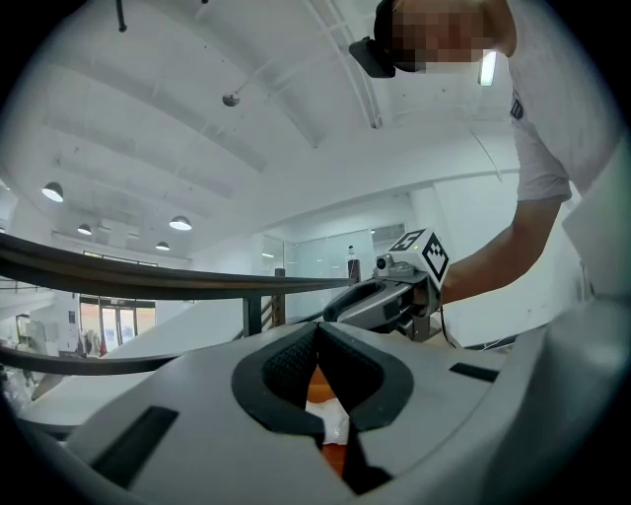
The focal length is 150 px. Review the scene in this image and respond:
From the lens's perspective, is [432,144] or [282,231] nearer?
[432,144]

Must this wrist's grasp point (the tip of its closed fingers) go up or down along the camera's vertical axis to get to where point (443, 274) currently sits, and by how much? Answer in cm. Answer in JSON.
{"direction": "up", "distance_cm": 2.1}

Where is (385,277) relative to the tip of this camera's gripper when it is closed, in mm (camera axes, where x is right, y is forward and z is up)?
(92, 97, 14)

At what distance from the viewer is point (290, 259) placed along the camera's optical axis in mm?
5248

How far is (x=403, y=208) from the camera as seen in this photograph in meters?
3.83

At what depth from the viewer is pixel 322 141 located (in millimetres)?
2801

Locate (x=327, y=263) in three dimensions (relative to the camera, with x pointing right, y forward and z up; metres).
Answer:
(0.317, 4.737, -0.401)

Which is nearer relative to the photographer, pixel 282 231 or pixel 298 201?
pixel 298 201

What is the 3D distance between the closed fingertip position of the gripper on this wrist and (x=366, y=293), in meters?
0.13

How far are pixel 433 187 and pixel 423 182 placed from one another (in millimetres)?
208

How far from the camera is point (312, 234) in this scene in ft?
16.38

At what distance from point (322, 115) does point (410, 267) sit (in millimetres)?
3328

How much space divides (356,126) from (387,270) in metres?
3.49

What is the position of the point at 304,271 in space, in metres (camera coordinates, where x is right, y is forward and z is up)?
(-0.476, 5.104, -0.707)

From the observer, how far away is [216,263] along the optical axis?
14.606 feet

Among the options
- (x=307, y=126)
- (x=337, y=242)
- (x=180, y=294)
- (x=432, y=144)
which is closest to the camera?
(x=180, y=294)

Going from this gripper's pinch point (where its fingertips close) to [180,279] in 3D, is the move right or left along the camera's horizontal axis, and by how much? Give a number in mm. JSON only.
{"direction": "left", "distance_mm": 378}

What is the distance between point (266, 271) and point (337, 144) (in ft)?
13.14

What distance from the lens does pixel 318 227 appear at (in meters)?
4.89

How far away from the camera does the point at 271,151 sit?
305.5 cm

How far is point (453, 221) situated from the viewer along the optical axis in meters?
1.66

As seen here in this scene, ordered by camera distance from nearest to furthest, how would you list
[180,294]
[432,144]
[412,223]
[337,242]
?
[180,294]
[432,144]
[412,223]
[337,242]

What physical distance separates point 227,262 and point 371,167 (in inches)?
175.85

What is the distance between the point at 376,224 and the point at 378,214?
30.5 cm

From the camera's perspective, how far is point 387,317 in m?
0.15

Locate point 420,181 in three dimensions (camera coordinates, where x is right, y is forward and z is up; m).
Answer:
(1.534, 1.859, 1.040)
